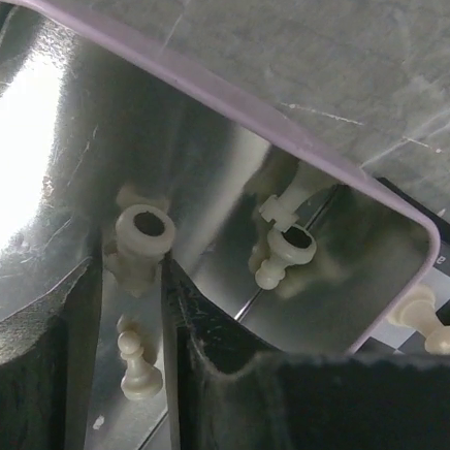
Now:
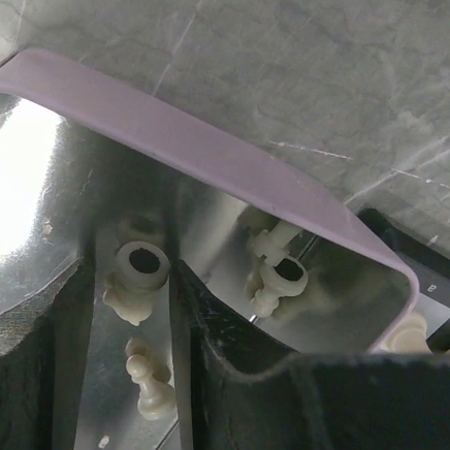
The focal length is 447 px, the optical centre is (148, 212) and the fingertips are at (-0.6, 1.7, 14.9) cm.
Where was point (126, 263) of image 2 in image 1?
[130, 225]
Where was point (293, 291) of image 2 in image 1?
[302, 259]
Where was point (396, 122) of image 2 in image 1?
[409, 87]
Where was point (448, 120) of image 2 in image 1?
out of view
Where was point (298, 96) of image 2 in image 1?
[311, 55]
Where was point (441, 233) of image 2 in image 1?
[448, 207]
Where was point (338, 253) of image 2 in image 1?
[348, 220]
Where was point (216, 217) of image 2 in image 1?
[224, 181]
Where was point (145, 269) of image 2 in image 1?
[149, 232]
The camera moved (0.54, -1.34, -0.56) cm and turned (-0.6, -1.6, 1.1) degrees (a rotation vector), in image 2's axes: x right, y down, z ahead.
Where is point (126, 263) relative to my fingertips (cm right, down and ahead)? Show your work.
Same point in image 1: (130, 225)
Lens distortion: small
Corrected for the turn = (130, 225) rotated by (0.6, 1.6, -1.1) degrees = (143, 221)
Disparity in y = 221 - 263 = -42 px
Pixels from centre = 221 - 212 = 9 px
Depth = (focal length · move down - pixels from centre · move ahead) / disparity = (447 · (-1.34) - 9 · (-0.56)) / (-42) = (-598.98 - (-5.04)) / (-42) = -593.94 / (-42) = 14.1 cm
Right of the camera = (x - centre x) · depth / focal length = (126 - 148) · 14.1 / 447 = -0.7 cm
Down from the camera = (y - centre y) · depth / focal length = (263 - 212) · 14.1 / 447 = 1.6 cm
From the fingertips = (right, down, depth) - fingertips = (-0.7, 1.6, 14.1) - (-0.6, 1.7, 14.9) = (-0.1, -0.1, -0.8) cm
Between the fingers? yes
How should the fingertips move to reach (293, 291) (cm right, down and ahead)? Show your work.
Same point in image 1: (302, 259)
Lens distortion: small
Corrected for the turn = (302, 259) rotated by (0.6, 1.6, -1.1) degrees = (317, 252)
Disparity in y = 252 - 291 = -39 px
Pixels from centre = 252 - 212 = 40 px
Depth = (focal length · move down - pixels from centre · move ahead) / disparity = (447 · (-1.34) - 40 · (-0.56)) / (-39) = (-598.98 - (-22.4)) / (-39) = -576.58 / (-39) = 14.8 cm
Right of the camera = (x - centre x) · depth / focal length = (293 - 148) · 14.8 / 447 = 4.8 cm
Down from the camera = (y - centre y) · depth / focal length = (291 - 212) · 14.8 / 447 = 2.6 cm
From the fingertips = (right, down, depth) - fingertips = (4.8, 2.6, 14.8) - (-0.6, 1.7, 14.9) = (5.4, 0.9, -0.1) cm
Between the fingers? no
